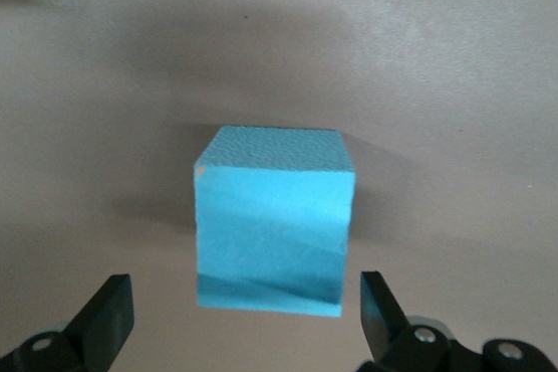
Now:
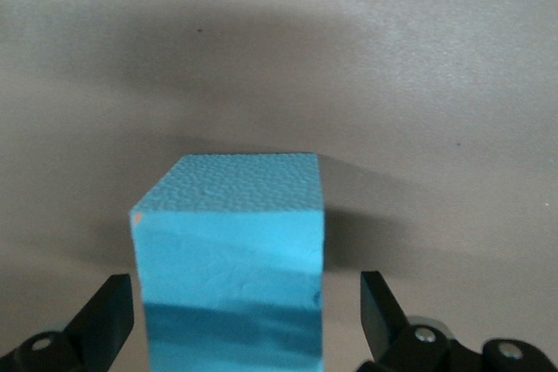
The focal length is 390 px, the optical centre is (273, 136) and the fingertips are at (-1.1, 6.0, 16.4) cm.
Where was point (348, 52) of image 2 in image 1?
[373, 45]
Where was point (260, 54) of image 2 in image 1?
[297, 42]
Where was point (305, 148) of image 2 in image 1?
[329, 126]
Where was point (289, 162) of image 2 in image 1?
[317, 136]
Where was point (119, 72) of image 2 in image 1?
[170, 49]
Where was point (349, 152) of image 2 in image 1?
[366, 131]
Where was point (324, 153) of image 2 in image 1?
[345, 131]
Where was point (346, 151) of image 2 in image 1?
[364, 130]
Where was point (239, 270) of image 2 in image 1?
[280, 218]
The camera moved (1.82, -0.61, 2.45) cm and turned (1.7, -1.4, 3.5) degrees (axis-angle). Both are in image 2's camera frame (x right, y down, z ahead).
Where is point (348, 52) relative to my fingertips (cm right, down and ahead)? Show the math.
Same point in image 1: (373, 45)
Lens distortion: small
Without the rotation = (373, 45) rotated by (-1.7, 1.4, -3.5) degrees = (377, 50)
Shift in x = 377 − 348 = 29 px
Pixels from centre = 377 − 273 = 104 px
Depth = (focal length × move right − pixels from centre × move ahead) / shift = (390 × 1.82 − 104 × 2.45) / 29 = (709.8 − 254.8) / 29 = 455 / 29 = 15.7 cm
Right of the camera = (x − centre x) × depth / focal length = (348 − 273) × 15.7 / 390 = 3.0 cm
Down from the camera = (y − centre y) × depth / focal length = (52 − 136) × 15.7 / 390 = -3.4 cm
From the fingertips = (right, down, depth) − fingertips = (3.0, -3.4, 15.7) − (-1.1, 6.0, 16.4) = (4.1, -9.4, -0.7) cm
Between the fingers? no
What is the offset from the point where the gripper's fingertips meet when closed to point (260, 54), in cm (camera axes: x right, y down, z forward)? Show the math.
Same point in image 1: (297, 42)
Lens distortion: small
Without the rotation = (297, 42) rotated by (-1.7, 1.4, -3.5) degrees = (301, 52)
Shift in x = 301 − 260 = 41 px
Pixels from centre = 301 − 273 = 28 px
Depth = (focal length × move right − pixels from centre × move ahead) / shift = (390 × 1.82 − 28 × 2.45) / 41 = (709.8 − 68.6) / 41 = 641.2 / 41 = 15.6 cm
Right of the camera = (x − centre x) × depth / focal length = (260 − 273) × 15.6 / 390 = -0.5 cm
Down from the camera = (y − centre y) × depth / focal length = (54 − 136) × 15.6 / 390 = -3.3 cm
From the fingertips = (right, down, depth) − fingertips = (-0.5, -3.3, 15.6) − (-1.1, 6.0, 16.4) = (0.6, -9.3, -0.8) cm
Between the fingers? no
